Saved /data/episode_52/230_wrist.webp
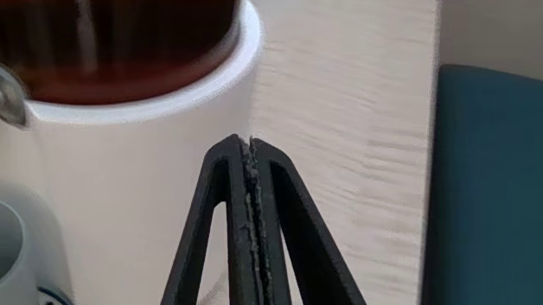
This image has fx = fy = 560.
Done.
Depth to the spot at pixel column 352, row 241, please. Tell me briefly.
That's 554 mm.
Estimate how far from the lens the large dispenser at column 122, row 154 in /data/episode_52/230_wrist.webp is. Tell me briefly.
Around 303 mm.
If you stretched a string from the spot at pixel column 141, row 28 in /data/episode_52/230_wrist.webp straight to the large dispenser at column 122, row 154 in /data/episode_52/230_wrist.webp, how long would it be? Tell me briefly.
Around 71 mm, point to point.
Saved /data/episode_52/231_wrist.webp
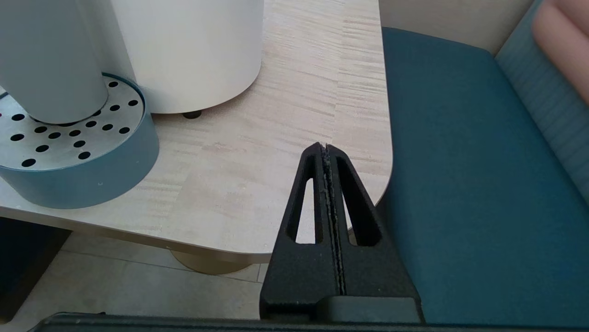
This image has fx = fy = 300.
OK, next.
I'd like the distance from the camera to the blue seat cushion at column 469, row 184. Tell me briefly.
Around 703 mm.
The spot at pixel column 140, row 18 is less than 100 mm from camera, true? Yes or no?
No.
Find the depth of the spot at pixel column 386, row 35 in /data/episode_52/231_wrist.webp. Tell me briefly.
I'd estimate 1145 mm.
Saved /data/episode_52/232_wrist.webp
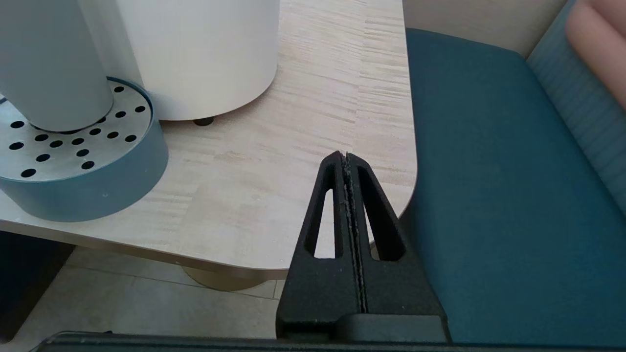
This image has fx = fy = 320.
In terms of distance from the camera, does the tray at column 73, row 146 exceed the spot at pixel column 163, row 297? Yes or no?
No.
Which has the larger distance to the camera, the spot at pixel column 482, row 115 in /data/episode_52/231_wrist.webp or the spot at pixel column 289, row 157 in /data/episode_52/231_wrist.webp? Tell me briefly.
That's the spot at pixel column 482, row 115 in /data/episode_52/231_wrist.webp.
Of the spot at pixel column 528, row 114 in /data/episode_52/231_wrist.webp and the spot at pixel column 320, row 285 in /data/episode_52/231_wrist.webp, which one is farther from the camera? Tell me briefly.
Looks like the spot at pixel column 528, row 114 in /data/episode_52/231_wrist.webp.
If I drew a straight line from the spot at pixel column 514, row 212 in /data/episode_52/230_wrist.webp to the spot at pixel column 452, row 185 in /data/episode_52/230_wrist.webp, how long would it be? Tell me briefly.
Best guess: 109 mm.
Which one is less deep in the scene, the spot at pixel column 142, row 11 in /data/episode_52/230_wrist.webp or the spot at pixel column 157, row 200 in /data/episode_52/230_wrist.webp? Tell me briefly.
The spot at pixel column 142, row 11 in /data/episode_52/230_wrist.webp sits closer.
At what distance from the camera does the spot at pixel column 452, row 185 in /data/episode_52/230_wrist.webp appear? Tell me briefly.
I'd estimate 1069 mm.
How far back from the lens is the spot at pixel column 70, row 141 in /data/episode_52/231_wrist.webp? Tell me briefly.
Roughly 229 mm from the viewpoint.
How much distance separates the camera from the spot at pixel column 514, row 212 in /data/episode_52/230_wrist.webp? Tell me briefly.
Somewhere near 1032 mm.
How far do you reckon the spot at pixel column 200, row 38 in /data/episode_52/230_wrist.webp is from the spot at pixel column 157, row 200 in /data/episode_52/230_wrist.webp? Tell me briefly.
The distance is about 104 mm.
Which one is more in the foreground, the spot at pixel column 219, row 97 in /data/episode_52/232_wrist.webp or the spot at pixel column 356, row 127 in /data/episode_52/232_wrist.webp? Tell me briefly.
Looks like the spot at pixel column 219, row 97 in /data/episode_52/232_wrist.webp.
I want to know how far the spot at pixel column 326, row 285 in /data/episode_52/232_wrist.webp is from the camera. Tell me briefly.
It's about 72 mm away.
